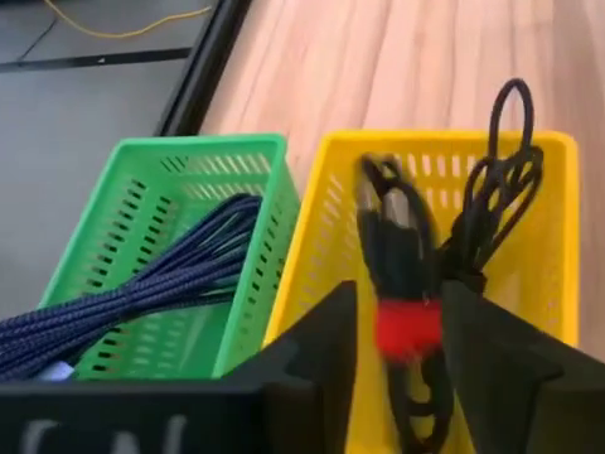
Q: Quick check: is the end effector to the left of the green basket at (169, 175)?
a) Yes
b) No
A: b)
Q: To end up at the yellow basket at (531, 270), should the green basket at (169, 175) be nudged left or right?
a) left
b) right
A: b)
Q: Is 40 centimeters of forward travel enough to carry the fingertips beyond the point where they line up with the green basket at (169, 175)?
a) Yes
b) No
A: a)
